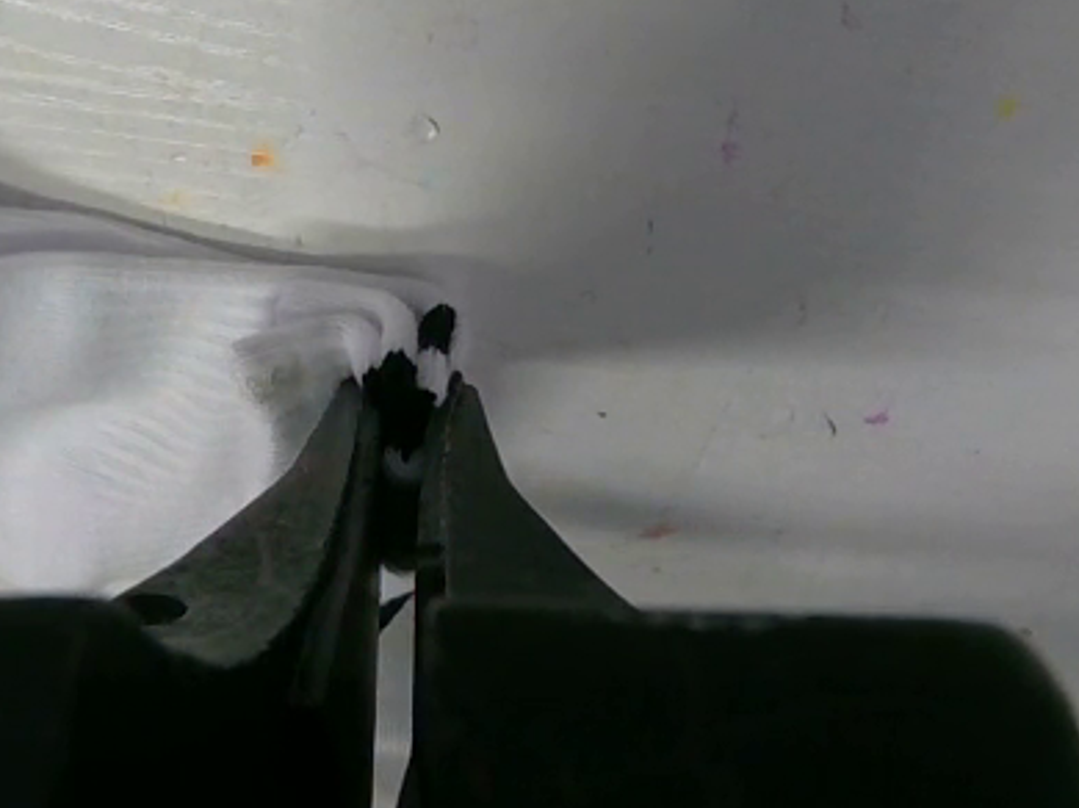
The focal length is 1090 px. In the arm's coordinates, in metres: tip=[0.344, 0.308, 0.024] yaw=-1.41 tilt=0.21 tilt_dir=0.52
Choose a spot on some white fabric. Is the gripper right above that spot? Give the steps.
White fabric: pixel (31, 399)
Going straight down, the gripper lands at: (418, 363)
Error right in the picture ≈ -0.057 m
Error up in the picture ≈ -0.007 m
Picture right, in the arm's axes = (cos(yaw), sin(yaw)) = (cos(-1.41), sin(-1.41)) = (0.160, -0.987)
Picture up, in the arm's axes = (-sin(yaw), cos(yaw)) = (0.987, 0.160)
Move = error right × picture right + error up × picture up = -0.057 × (0.160, -0.987) + (-0.007) × (0.987, 0.160) = (-0.016, 0.055) m
Target = tip + move = (0.344, 0.308) + (-0.016, 0.055) = (0.328, 0.363) m
Distance to move = √((-0.016)² + 0.055²) = 0.057 m
Lined up (within 0.02 m)? 0.057 ≥ 0.02, so no
